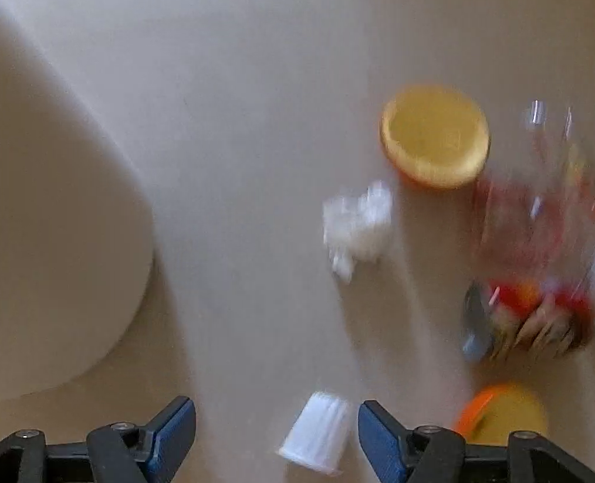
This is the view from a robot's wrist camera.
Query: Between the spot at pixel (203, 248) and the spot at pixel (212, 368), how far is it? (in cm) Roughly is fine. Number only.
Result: 9
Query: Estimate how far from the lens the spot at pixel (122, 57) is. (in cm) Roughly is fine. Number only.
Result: 35
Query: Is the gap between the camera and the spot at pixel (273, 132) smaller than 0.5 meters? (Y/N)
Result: Y
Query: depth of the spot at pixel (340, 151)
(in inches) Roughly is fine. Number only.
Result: 12
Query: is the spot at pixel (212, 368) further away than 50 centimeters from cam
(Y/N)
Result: N
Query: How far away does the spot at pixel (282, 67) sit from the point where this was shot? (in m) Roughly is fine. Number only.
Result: 0.33
